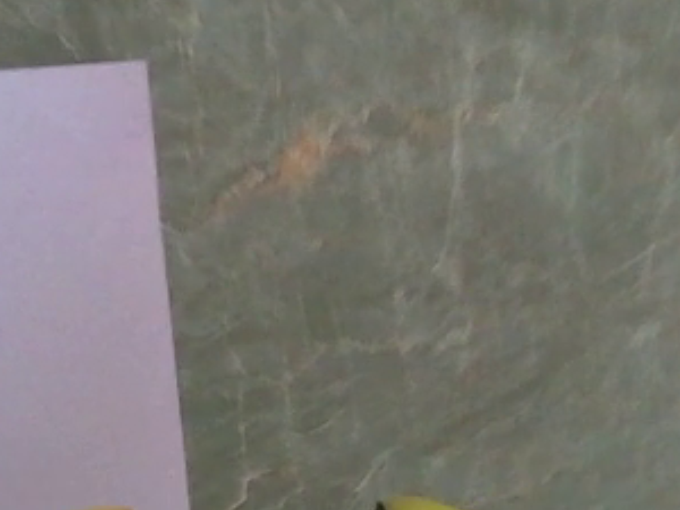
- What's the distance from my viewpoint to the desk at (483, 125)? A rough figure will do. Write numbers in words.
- Two hundred fifty-six millimetres.
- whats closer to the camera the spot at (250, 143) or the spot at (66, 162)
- The spot at (66, 162).
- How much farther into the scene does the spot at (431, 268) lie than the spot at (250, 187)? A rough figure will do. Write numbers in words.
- Fifty-five millimetres.
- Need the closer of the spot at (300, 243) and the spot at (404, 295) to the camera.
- The spot at (300, 243).
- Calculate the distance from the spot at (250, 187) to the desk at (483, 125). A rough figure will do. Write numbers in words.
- Ninety-three millimetres.
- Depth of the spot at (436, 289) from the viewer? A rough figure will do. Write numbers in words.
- Two hundred forty-six millimetres.
